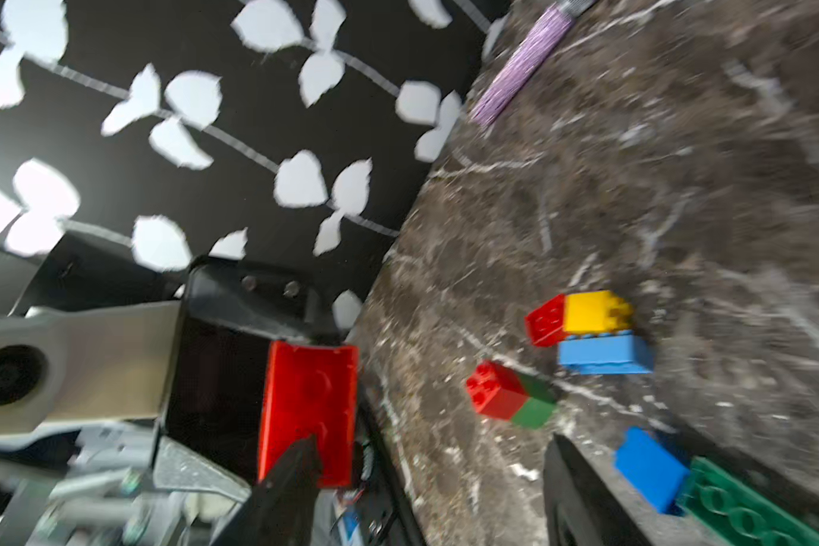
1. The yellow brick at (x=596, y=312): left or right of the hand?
Right
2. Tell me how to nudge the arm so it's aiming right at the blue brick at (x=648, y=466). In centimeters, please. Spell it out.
Right by fifteen centimetres / down by sixteen centimetres
